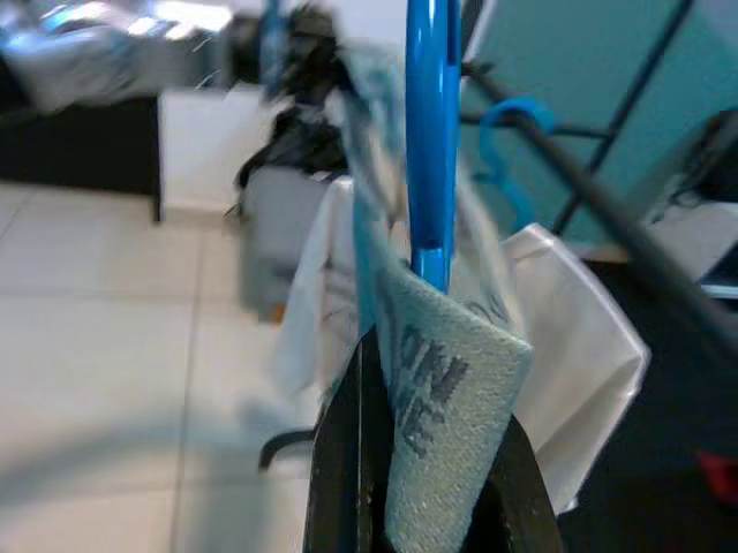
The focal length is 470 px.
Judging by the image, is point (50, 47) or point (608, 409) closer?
point (50, 47)

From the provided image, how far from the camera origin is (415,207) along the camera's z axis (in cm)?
6.9

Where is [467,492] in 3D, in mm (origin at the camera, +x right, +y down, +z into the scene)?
(13, 29, 59)

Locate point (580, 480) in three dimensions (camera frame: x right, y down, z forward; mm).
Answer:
(200, 197, 431)

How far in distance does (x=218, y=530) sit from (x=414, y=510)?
104.9 centimetres

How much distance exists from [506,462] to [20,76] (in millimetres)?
371

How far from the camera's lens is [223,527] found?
0.940 m

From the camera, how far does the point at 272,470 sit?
3.453ft

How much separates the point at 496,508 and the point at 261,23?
359 millimetres

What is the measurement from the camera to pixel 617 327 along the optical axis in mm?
381

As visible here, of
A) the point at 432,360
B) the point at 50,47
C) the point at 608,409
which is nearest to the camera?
the point at 432,360

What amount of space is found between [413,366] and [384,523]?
0.069ft

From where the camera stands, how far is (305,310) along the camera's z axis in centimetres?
66.1

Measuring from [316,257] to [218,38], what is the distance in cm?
32.3

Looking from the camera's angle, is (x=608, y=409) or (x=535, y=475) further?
(x=608, y=409)

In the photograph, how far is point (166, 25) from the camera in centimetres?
31.8

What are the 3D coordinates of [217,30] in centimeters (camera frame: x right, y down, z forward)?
(-10.5, -16.9, 32.5)

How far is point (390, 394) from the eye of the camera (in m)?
0.066

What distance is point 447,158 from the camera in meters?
0.069

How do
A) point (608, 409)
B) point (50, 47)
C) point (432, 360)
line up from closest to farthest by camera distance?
point (432, 360) < point (50, 47) < point (608, 409)

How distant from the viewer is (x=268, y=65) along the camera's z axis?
343mm

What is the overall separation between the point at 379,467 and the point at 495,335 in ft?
0.080
